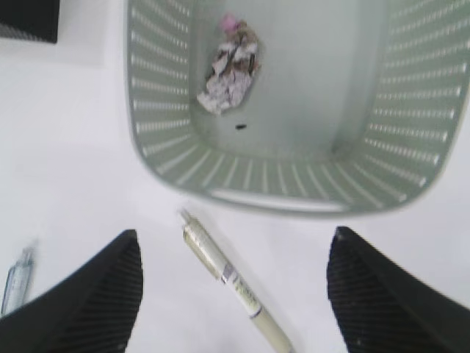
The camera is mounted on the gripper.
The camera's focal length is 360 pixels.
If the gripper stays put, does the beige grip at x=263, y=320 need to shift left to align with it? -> Yep
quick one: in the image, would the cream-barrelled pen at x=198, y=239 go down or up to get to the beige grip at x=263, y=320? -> Down
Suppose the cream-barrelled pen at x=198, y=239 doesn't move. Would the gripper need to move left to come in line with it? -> Yep
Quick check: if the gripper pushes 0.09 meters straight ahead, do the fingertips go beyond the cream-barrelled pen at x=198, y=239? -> Nope
